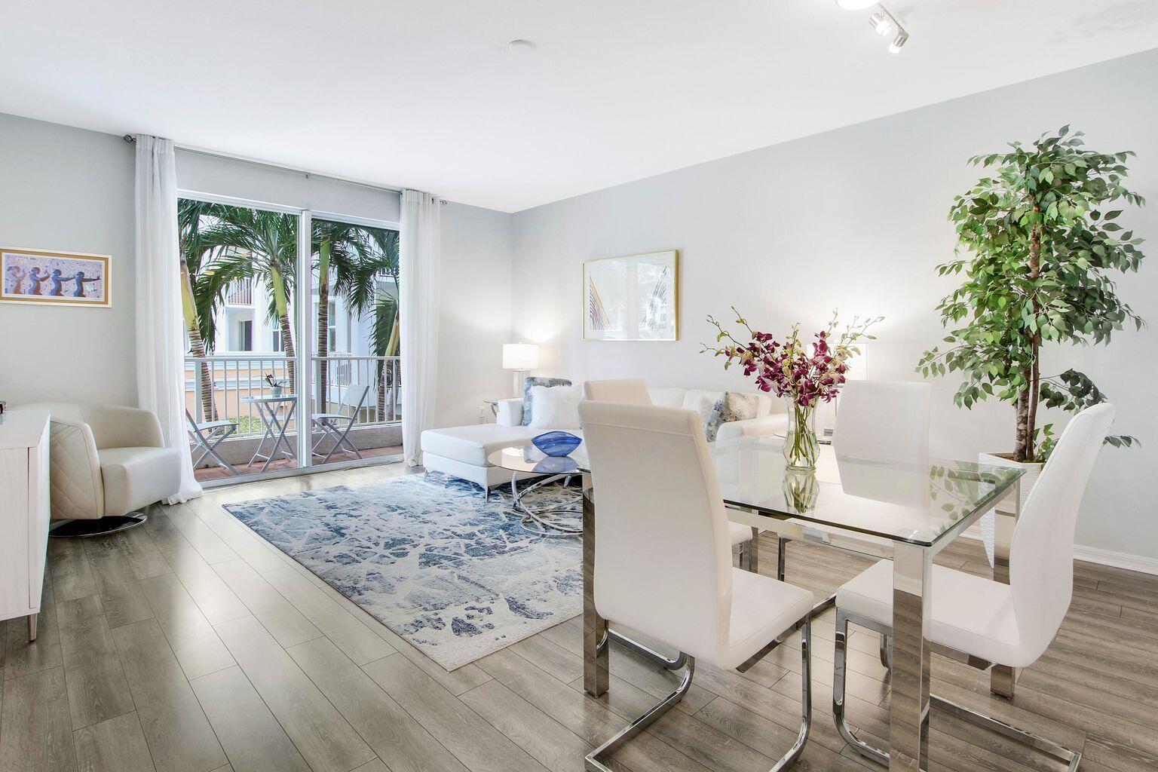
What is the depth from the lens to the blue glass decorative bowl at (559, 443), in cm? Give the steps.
Opposite edges: (531, 442), (582, 442)
Actual span across the view ≈ 32.4 cm
Apparent span = 582 - 531 = 51 px
Focal length ≈ 610 px
Distance = focal length * actual span / apparent span = 610 * 32.4 / 51 = 387.5 cm
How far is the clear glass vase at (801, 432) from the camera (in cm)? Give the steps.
Opposite edges: (805, 405), (800, 470)
Actual span across the view ≈ 22.7 cm
Apparent span = sqrt((805 - 800)^2 + (470 - 405)^2) = 65 px
Distance = focal length * actual span / apparent span = 610 * 22.7 / 65 = 213.0 cm
